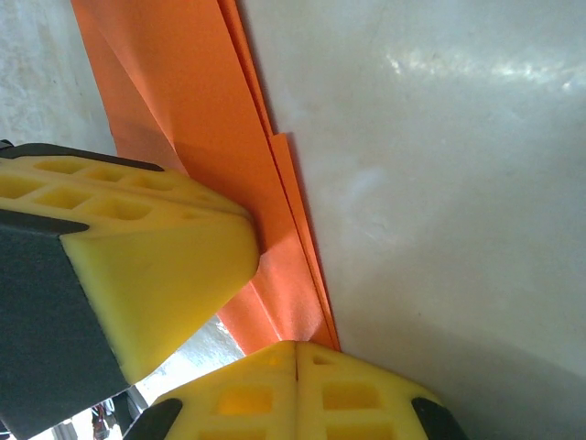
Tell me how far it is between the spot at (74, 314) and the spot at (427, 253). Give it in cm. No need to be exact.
7 centimetres
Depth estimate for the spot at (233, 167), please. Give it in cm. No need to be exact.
9 centimetres
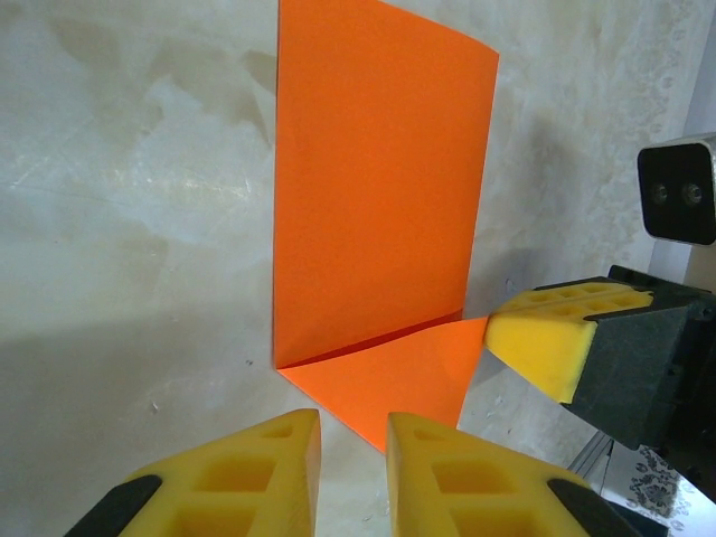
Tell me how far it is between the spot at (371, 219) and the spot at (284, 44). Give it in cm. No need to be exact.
6 centimetres
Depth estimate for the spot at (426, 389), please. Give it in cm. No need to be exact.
18 centimetres
